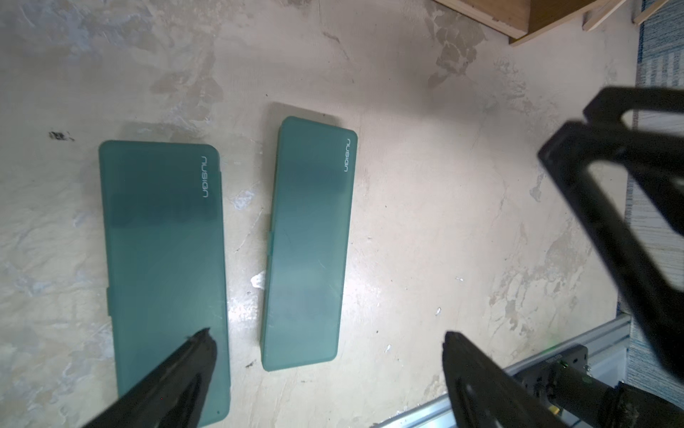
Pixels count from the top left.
sensor-to-point at (276, 152) distance	0.206 m
sensor-to-point at (328, 350) distance	0.214 m
estimated 3D distance, the point at (165, 210) to the point at (328, 350)	0.168 m
the point at (165, 210) depth from viewpoint	0.159 m
the point at (573, 350) vs the point at (549, 118) nearer	The point at (549, 118)
the point at (152, 393) camera range	0.063 m
